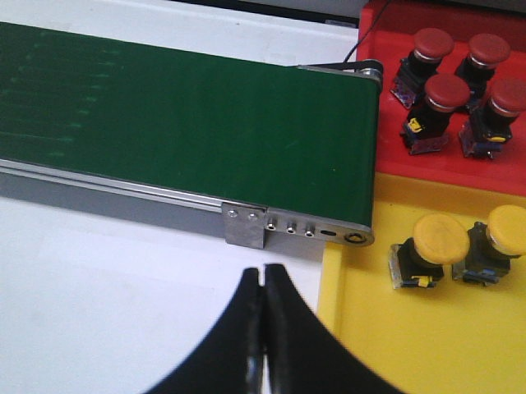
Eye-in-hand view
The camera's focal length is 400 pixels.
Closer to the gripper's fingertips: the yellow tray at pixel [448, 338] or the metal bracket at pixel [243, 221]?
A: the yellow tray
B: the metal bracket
B: the metal bracket
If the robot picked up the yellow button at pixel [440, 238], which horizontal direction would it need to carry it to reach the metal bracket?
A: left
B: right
A: left
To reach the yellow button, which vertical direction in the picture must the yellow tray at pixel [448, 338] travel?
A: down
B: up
B: up
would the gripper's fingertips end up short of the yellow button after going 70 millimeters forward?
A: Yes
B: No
A: Yes
